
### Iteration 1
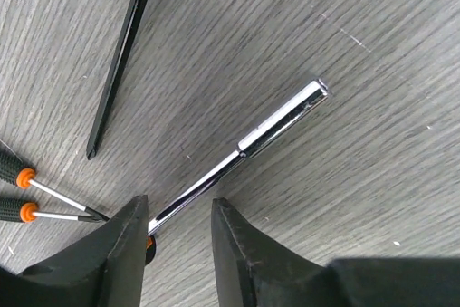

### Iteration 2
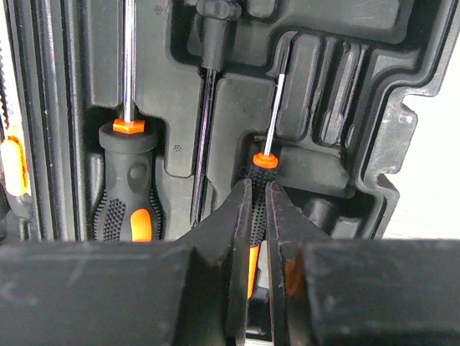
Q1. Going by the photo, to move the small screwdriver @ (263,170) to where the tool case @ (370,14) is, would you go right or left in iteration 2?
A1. right

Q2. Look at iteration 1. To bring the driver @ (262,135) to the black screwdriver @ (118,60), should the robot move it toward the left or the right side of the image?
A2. left

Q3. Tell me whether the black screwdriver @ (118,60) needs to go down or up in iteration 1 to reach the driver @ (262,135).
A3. down

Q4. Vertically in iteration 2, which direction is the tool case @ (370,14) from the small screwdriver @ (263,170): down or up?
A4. up

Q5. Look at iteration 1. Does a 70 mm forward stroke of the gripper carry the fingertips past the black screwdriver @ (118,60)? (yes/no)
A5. yes

